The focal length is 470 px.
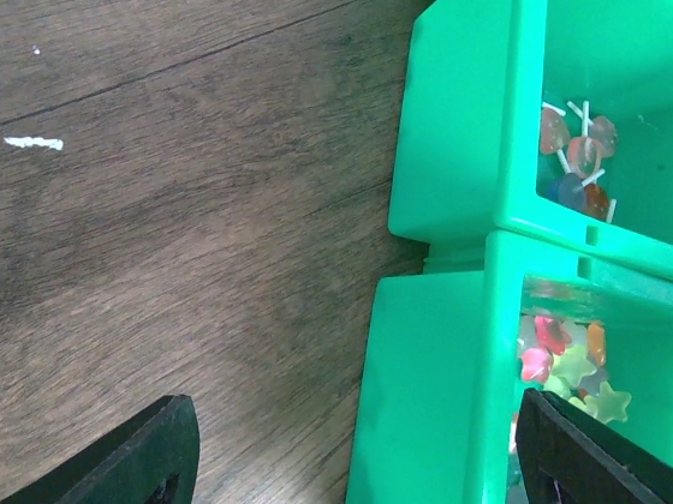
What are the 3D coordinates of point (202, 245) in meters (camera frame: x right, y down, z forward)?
(-0.047, -0.002, 0.167)

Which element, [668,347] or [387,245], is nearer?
[387,245]

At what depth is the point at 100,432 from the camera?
149 mm

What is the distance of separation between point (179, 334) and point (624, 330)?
21.8cm

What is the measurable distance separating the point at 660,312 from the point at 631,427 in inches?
3.66

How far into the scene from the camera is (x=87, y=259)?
15.1 cm

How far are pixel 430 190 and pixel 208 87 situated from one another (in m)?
0.089

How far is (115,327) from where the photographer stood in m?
0.153

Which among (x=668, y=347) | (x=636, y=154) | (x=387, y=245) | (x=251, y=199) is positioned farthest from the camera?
(x=636, y=154)

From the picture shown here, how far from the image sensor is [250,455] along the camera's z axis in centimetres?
16.8

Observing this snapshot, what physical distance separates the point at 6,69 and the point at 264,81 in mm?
82

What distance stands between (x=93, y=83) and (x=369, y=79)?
0.107 m

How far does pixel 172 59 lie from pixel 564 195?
192 millimetres

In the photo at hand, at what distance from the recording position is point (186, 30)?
0.558ft

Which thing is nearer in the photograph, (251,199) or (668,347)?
(251,199)

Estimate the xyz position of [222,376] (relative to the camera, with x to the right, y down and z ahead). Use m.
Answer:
(-0.040, 0.044, 0.166)

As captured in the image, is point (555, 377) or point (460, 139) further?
point (555, 377)

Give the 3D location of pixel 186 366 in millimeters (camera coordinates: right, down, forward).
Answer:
(-51, 39, 161)

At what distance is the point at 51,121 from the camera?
14.9 centimetres

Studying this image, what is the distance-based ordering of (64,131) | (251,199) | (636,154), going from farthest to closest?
(636,154), (251,199), (64,131)

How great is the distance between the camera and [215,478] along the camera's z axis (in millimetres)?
162

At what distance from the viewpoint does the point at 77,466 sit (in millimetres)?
66

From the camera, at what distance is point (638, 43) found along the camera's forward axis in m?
0.204
